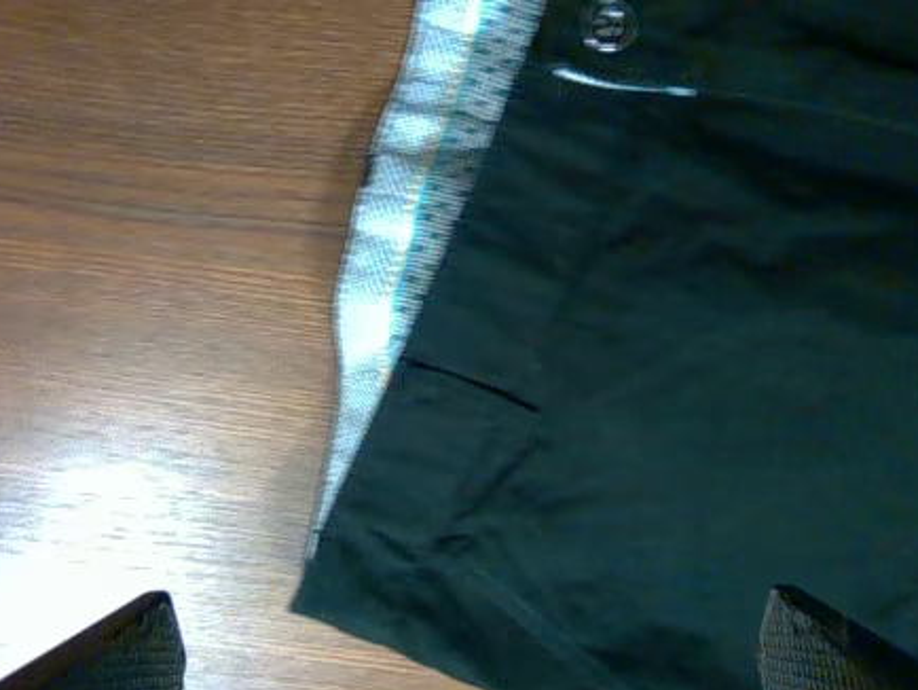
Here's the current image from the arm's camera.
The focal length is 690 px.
**State whether the waistband at pixel (400, 252) appears left or right of the gripper.
A) right
B) left**
B) left

**How far ahead along the tool axis is the waistband at pixel (400, 252) from the TCP?
A) 9 cm
B) 17 cm**
B) 17 cm

